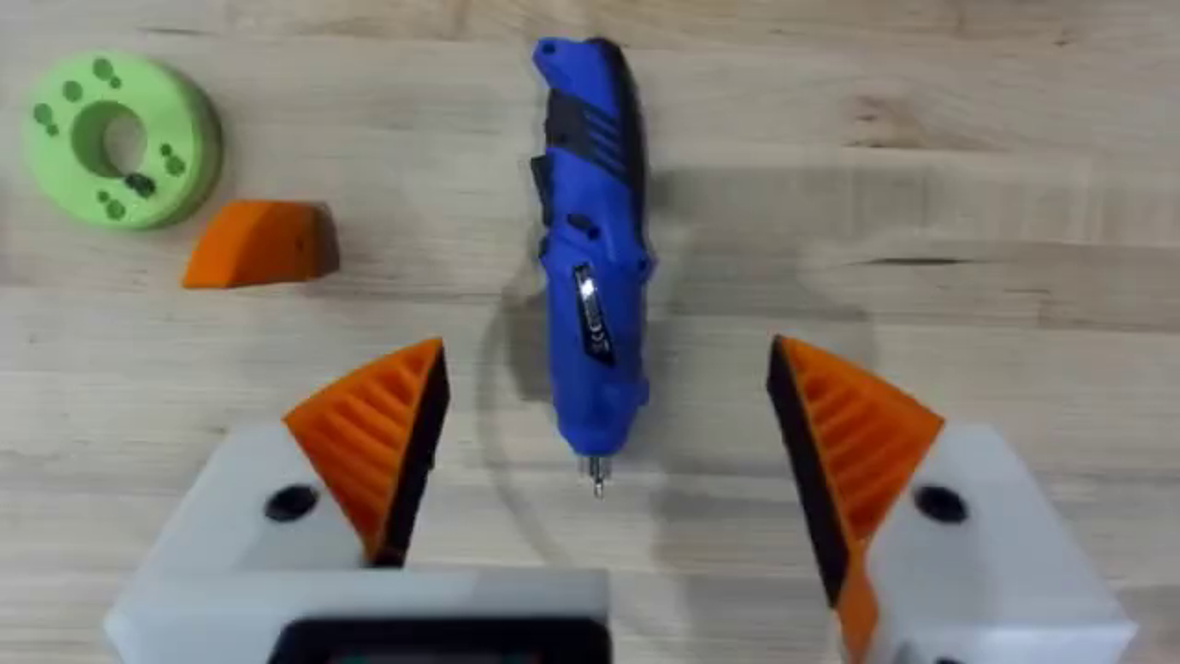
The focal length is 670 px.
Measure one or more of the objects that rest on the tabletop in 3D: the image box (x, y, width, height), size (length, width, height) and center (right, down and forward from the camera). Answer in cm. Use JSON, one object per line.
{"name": "orange plastic piece", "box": [183, 201, 140, 87], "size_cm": [3.6, 2.8, 8.6], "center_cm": [-14.9, -4.3, 31.8]}
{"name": "blue electric screwdriver", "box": [531, 39, 124, 459], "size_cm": [21.8, 5.2, 4.4], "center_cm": [0.3, -3.1, 33.7]}
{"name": "green plastic ring", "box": [22, 52, 199, 177], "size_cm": [9.1, 8.4, 2.1], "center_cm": [-23.5, -9.6, 34.6]}

